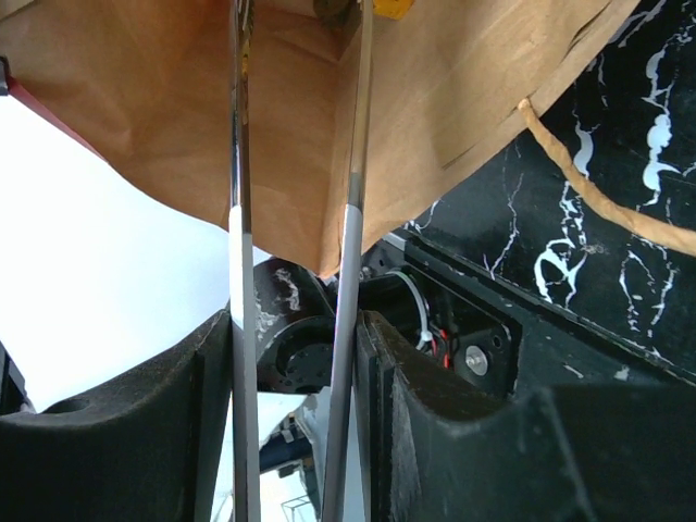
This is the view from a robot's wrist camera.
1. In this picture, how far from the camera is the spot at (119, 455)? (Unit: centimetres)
5.9 centimetres
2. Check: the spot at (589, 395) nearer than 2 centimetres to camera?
no
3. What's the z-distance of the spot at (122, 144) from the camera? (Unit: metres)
0.245 metres
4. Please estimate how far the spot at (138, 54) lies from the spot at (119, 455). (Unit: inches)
10.5 inches
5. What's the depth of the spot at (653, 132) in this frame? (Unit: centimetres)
19.3 centimetres
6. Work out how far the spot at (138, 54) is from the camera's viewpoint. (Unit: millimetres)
265 millimetres
